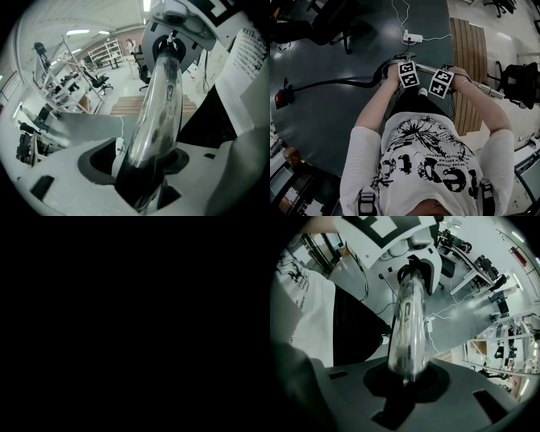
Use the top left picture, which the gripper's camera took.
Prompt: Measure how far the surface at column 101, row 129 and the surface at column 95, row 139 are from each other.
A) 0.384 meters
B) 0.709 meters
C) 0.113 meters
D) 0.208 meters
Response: D

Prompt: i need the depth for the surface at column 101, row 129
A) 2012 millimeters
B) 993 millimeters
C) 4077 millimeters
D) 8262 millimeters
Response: B

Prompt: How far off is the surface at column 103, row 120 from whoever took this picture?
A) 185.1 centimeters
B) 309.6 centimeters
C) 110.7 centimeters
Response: C

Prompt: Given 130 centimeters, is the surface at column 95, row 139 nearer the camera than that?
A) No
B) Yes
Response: B

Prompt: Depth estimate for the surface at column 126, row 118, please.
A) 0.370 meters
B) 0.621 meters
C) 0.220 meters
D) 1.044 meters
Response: D

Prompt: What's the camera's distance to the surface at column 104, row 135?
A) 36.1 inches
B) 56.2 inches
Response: A

